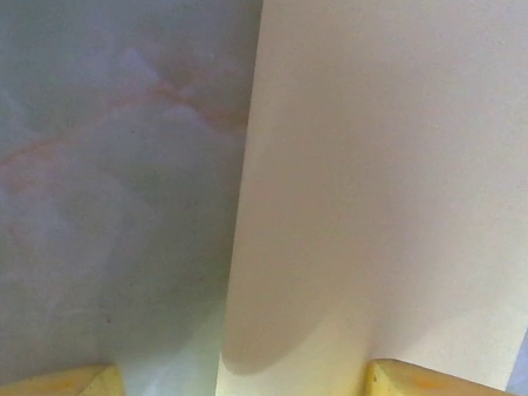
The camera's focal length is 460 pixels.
[INFO] the paper at [432, 77] horizontal offset from tool tip: 3.7 cm to the right
[INFO] tool tip to the paper at [432, 77] along axis: 2.1 cm
[INFO] tool-frame up/down offset to the paper at [432, 77]: 5.2 cm up
